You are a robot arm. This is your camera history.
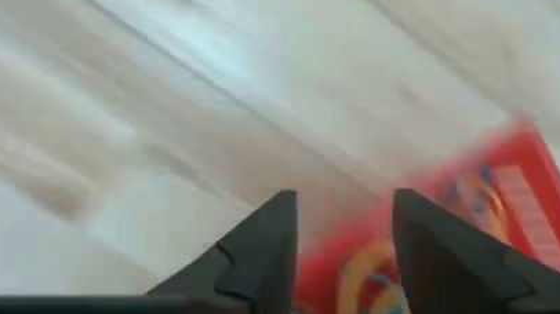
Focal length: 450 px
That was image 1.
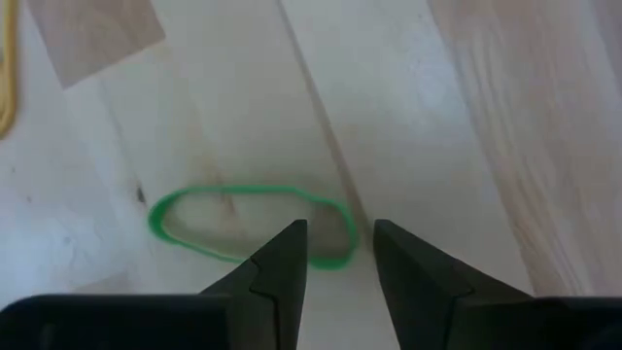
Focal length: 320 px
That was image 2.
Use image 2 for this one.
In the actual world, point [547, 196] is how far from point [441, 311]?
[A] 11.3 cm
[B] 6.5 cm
B
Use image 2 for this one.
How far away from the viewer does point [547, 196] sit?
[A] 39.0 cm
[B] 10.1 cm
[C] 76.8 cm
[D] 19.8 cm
B
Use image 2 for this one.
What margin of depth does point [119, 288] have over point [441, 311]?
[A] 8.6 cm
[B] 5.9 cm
B
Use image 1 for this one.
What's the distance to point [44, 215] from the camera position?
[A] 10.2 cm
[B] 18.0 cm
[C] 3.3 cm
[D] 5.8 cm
B
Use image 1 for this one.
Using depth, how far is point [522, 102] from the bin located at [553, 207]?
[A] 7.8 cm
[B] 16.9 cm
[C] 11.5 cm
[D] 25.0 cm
A
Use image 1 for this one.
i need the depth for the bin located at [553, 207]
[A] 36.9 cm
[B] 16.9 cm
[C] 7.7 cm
B
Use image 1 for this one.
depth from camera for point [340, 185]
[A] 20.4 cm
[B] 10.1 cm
A
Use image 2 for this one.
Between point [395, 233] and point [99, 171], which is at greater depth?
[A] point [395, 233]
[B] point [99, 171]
B
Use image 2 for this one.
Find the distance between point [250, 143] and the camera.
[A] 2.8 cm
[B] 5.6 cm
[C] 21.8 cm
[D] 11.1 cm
D
